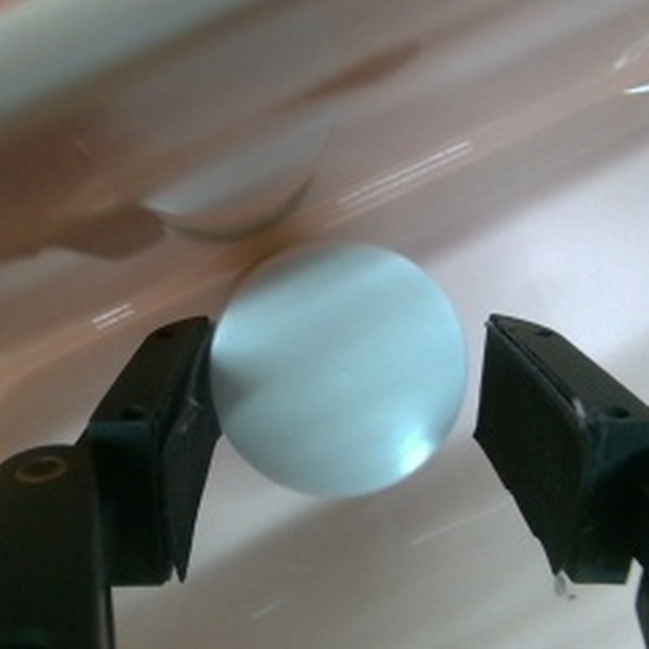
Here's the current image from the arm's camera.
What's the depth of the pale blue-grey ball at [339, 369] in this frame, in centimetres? 8.9 cm.
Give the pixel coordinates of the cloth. No cloth in this image.
